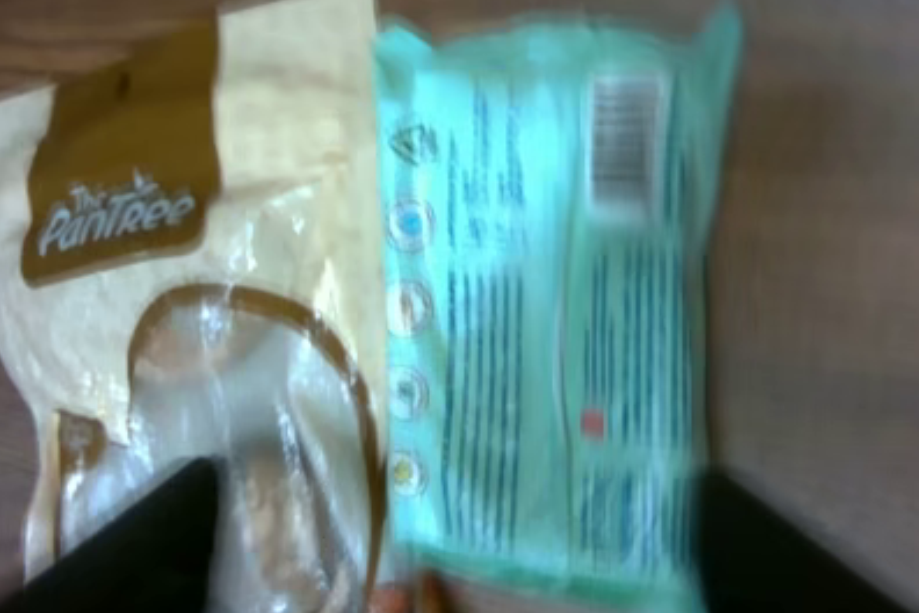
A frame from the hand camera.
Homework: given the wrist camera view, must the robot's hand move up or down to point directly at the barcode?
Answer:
up
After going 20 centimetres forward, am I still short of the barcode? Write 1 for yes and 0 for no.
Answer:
0
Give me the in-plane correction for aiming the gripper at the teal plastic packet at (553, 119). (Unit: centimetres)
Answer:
right 1.8 centimetres, up 2.8 centimetres
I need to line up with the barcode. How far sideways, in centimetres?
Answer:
right 3.1 centimetres
